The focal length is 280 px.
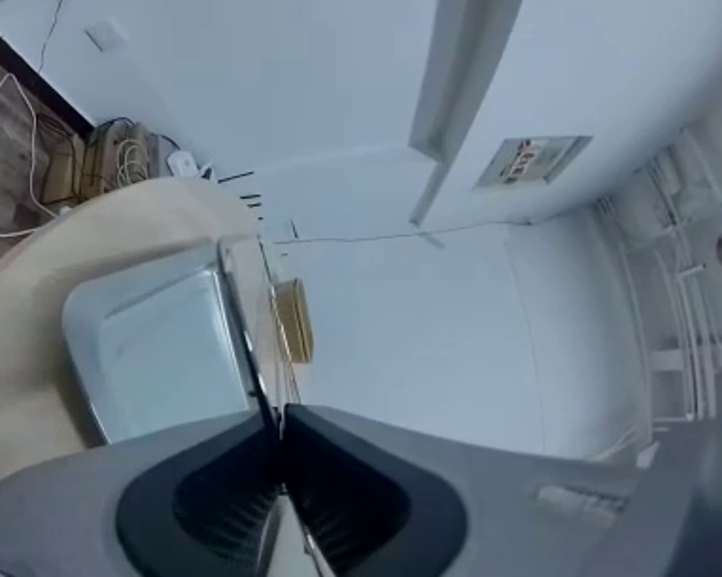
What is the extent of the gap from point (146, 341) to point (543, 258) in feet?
7.795

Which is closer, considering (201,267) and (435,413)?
(201,267)

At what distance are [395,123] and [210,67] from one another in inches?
30.48

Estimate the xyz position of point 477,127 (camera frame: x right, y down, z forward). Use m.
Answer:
(0.473, -0.599, 1.013)

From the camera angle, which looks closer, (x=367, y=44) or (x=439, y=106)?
(x=367, y=44)

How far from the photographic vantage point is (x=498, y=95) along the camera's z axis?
86.5cm

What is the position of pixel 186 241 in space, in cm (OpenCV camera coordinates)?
(-14.8, -4.0, 21.1)

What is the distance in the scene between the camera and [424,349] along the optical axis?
1.804m

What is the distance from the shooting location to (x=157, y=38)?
1.613 ft

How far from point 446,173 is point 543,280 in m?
1.200

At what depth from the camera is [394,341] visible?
1792 mm

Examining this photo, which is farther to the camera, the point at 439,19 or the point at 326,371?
the point at 326,371

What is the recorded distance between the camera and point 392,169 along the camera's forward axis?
1345 mm

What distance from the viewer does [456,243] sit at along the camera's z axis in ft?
6.430

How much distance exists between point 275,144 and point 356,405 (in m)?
1.500

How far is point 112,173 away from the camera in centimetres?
62.2

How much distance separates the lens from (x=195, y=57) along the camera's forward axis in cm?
60.0

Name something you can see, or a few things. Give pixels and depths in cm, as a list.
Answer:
- tray (150, 345): 15.3 cm
